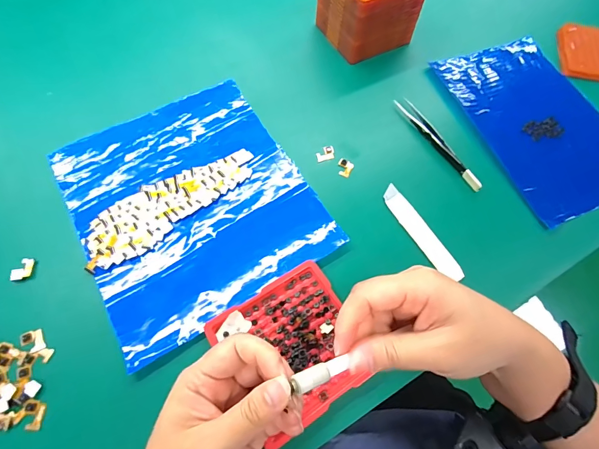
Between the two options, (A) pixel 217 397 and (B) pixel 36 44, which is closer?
(A) pixel 217 397

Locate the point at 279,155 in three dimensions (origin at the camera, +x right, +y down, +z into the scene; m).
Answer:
(-0.019, -0.067, 0.352)

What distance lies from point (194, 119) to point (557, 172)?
37.0 cm

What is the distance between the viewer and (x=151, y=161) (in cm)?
35.5

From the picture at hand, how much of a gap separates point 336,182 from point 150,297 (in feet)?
0.621

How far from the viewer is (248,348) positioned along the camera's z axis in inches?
8.23

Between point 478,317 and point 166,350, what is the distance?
0.718 ft

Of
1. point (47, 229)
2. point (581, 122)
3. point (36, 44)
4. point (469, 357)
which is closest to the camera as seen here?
point (469, 357)

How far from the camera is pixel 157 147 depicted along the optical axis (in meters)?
0.361

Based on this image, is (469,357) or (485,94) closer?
(469,357)

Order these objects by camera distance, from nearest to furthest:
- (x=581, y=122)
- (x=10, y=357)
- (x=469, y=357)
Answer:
(x=469, y=357)
(x=10, y=357)
(x=581, y=122)

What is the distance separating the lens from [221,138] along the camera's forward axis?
0.365 meters

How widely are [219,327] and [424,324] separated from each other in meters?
0.154

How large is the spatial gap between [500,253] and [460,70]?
0.728 ft

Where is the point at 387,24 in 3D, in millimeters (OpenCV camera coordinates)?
(96, -219, 386)

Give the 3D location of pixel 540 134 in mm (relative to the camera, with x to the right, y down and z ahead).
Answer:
(255, -95, 365)

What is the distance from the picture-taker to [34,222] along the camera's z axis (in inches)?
12.89

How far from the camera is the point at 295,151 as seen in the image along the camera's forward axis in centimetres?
35.5

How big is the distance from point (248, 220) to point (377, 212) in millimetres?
118

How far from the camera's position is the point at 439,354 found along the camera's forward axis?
0.197 meters

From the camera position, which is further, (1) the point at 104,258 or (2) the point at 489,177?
(2) the point at 489,177

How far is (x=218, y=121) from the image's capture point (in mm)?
374

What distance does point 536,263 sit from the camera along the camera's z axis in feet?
1.018
